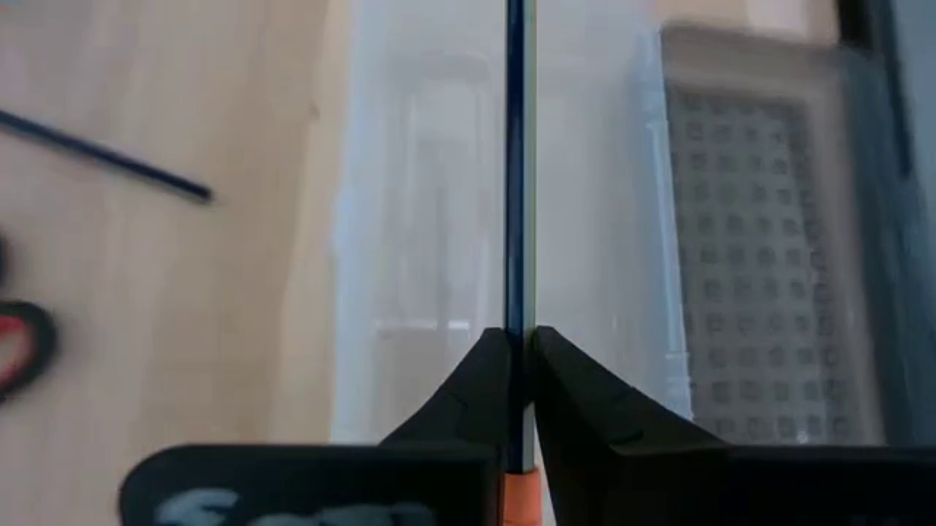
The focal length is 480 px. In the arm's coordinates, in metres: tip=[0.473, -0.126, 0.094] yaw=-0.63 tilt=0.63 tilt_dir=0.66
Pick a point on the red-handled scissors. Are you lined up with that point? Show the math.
Red-handled scissors: at (27, 326)
Going straight down, the gripper lands at: (450, 362)
Error right in the image ≈ -0.152 m
Error up in the image ≈ 0.009 m
Image right, in the arm's axes = (cos(yaw), sin(yaw)) = (cos(-0.63), sin(-0.63)) = (0.808, -0.589)
Image up, in the arm's axes = (-sin(yaw), cos(yaw)) = (0.589, 0.808)
Move = error right · image right + error up · image up = -0.152 · (0.808, -0.589) + 0.009 · (0.589, 0.808) = (-0.118, 0.097) m
New position = tip + move = (0.473, -0.126) + (-0.118, 0.097) = (0.355, -0.029) m
Length of the move = √((-0.118)² + 0.097²) = 0.153 m
Lined up (within 0.02 m)? 0.153 ≥ 0.02, so no
